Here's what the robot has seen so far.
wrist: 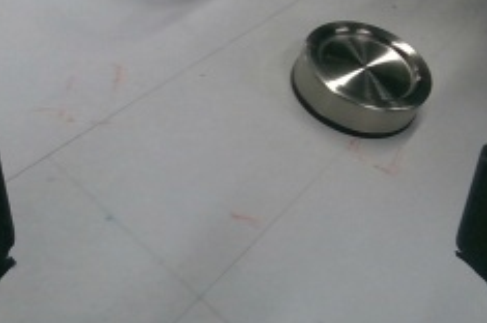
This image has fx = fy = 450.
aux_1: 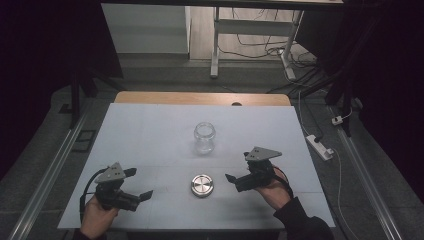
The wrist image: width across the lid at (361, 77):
6.6 centimetres.
